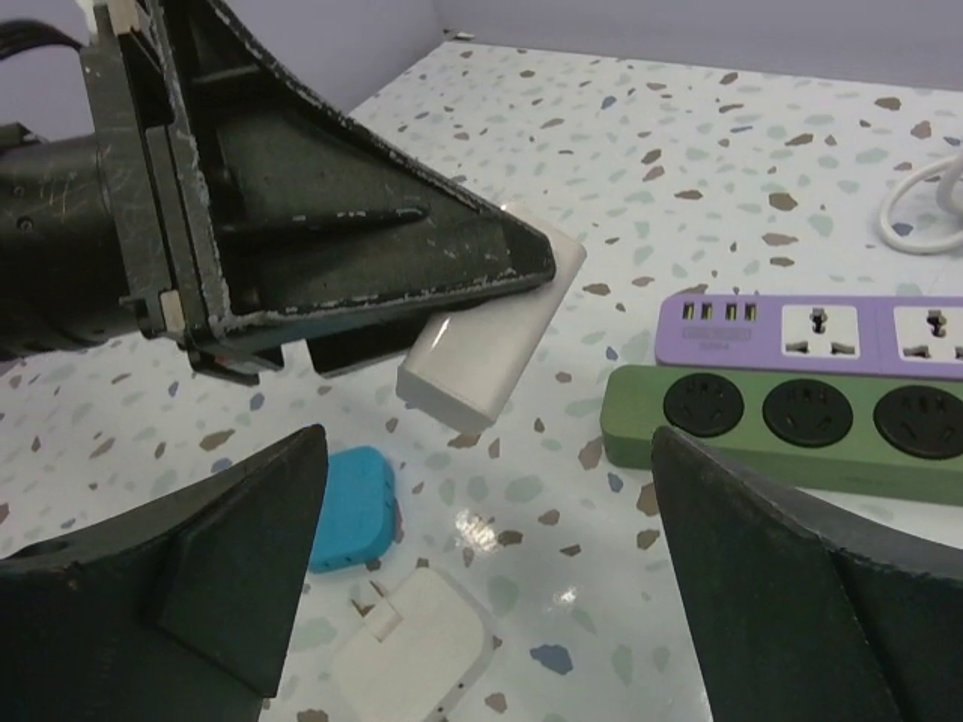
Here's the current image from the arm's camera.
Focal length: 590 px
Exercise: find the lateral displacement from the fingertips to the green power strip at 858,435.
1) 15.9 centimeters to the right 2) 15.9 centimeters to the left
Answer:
1) 15.9 centimeters to the right
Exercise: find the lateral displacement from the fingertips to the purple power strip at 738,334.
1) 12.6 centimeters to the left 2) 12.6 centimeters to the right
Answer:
2) 12.6 centimeters to the right
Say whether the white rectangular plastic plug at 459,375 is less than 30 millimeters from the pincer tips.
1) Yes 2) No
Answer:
1) Yes
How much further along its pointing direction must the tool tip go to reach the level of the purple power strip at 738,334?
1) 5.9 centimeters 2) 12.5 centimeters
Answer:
2) 12.5 centimeters
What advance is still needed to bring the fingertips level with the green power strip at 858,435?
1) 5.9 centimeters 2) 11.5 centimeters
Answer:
1) 5.9 centimeters
